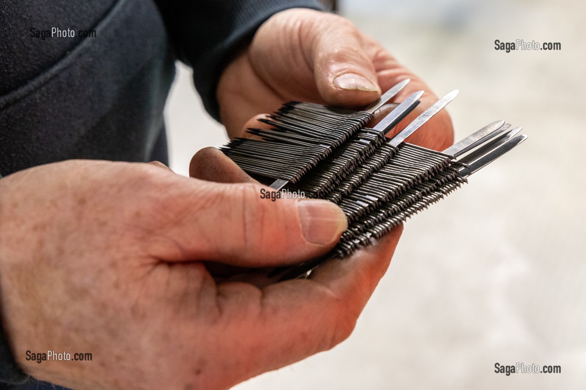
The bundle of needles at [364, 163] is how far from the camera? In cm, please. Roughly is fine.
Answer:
That's 29 cm.
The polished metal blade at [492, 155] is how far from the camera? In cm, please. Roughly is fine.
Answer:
That's 29 cm.
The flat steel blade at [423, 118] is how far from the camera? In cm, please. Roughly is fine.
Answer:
That's 31 cm.
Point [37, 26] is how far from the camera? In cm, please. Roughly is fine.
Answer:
That's 30 cm.
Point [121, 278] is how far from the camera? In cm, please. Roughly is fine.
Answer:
That's 24 cm.
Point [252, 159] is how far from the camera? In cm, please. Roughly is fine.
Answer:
That's 31 cm.
